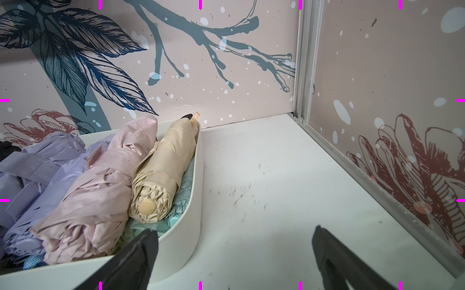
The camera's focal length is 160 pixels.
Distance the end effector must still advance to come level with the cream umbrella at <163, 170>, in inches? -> 3.2
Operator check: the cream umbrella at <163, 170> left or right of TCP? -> left
